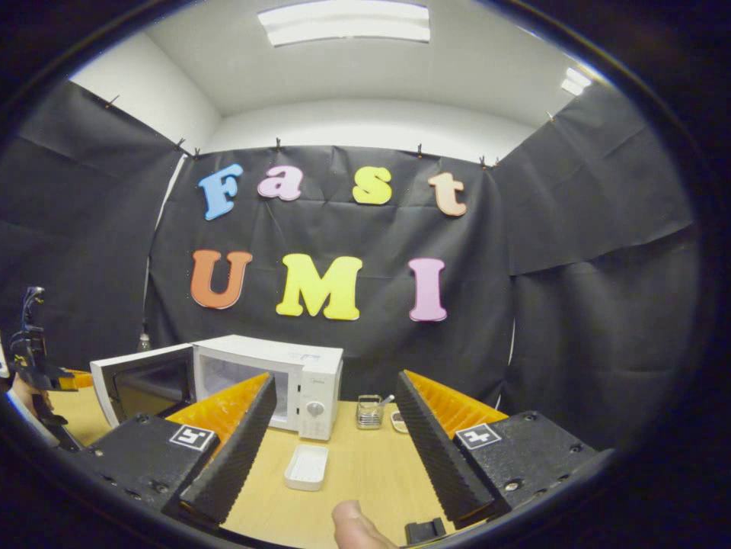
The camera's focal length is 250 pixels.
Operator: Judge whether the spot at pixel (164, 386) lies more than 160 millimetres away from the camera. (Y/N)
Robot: Y.
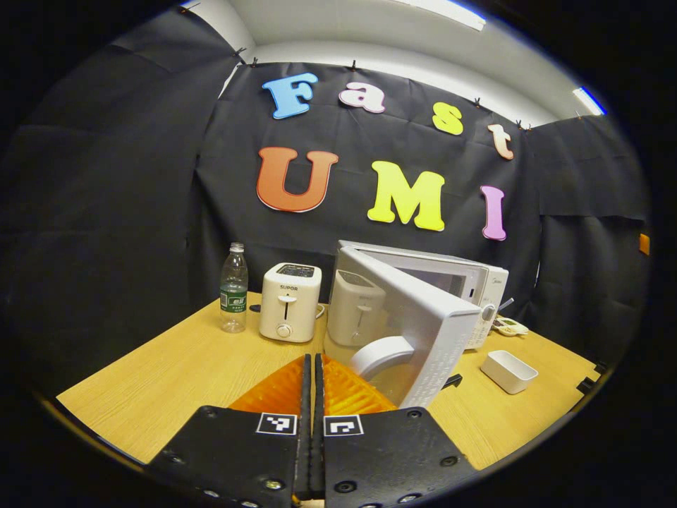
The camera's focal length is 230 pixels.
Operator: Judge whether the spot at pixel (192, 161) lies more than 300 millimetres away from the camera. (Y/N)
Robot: Y.
